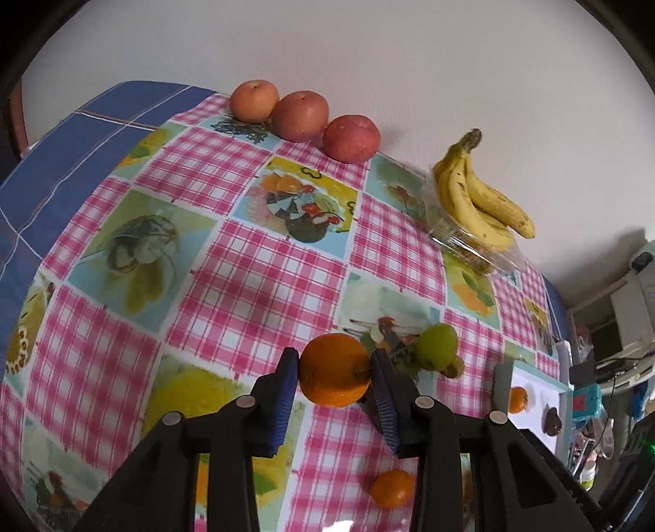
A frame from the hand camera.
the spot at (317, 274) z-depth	0.220 meters
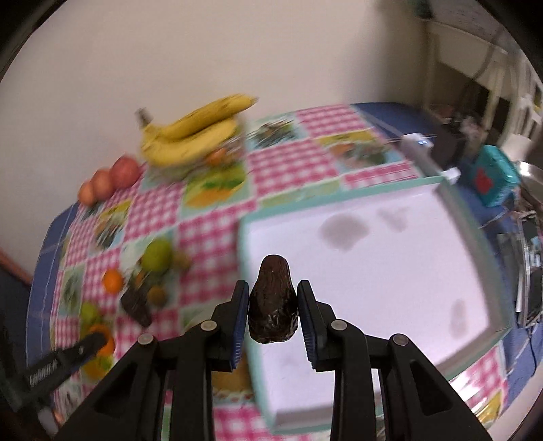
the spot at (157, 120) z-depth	0.365 meters
